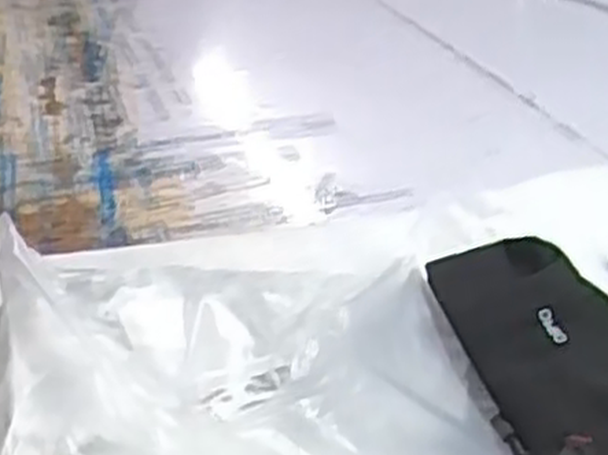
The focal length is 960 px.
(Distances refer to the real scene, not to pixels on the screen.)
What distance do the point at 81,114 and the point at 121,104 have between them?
4.8 cm

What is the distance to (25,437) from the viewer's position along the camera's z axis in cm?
47.1

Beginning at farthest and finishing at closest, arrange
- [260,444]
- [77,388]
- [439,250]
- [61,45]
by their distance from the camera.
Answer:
[61,45], [439,250], [77,388], [260,444]

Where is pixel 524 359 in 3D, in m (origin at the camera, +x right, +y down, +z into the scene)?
(0.128, 0.077, 0.570)

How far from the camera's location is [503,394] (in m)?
0.563

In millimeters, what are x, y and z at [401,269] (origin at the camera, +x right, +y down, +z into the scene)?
(65, 28, 648)

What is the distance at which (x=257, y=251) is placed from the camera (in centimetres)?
80.8

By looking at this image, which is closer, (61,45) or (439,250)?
(439,250)

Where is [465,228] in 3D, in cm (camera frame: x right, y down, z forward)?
(11.2, 0.1, 68.0)

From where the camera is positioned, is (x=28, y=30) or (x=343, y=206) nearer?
(x=343, y=206)

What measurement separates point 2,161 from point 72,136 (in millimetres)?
94

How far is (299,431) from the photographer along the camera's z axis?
44.6cm

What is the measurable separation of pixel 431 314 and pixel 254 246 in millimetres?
232

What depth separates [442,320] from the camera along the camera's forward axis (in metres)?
0.636

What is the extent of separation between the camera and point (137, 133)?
102.7 cm

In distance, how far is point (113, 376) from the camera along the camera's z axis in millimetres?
523

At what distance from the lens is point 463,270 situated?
2.131 feet

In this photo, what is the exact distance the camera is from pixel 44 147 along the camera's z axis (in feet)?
3.205

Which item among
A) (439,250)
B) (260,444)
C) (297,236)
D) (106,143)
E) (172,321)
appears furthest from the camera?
(106,143)

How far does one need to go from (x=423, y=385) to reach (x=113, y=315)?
7.74 inches

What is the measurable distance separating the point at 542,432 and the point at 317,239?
1.092 feet

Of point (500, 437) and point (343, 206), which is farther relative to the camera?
point (343, 206)

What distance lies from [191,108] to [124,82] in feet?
0.418
